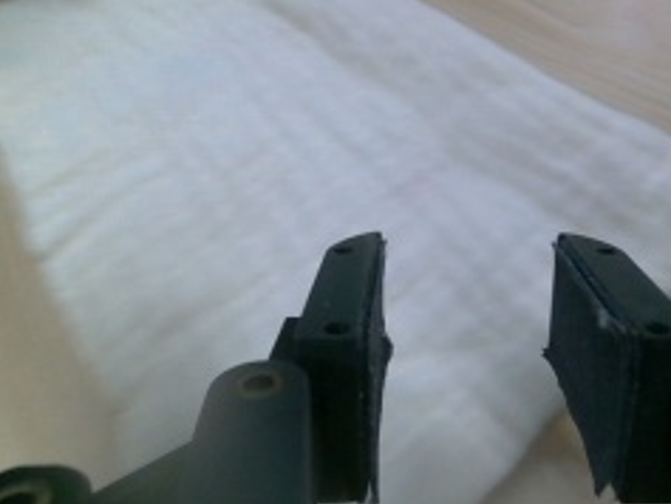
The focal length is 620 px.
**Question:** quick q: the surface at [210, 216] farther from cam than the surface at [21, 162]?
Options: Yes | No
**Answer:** No

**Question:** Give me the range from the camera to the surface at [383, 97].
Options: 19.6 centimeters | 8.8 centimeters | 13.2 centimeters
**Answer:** 19.6 centimeters

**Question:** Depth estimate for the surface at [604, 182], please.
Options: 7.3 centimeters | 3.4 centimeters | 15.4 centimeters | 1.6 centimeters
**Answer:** 15.4 centimeters

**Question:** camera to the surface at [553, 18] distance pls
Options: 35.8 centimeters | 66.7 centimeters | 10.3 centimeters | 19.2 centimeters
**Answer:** 19.2 centimeters

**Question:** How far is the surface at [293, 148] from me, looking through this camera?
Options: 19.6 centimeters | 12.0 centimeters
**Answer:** 19.6 centimeters

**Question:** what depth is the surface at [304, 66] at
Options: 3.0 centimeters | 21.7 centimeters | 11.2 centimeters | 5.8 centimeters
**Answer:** 21.7 centimeters

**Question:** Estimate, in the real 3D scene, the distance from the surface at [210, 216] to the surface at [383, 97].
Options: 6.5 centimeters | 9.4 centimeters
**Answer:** 6.5 centimeters

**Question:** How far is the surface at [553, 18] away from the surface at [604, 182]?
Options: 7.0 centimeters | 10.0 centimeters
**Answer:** 7.0 centimeters

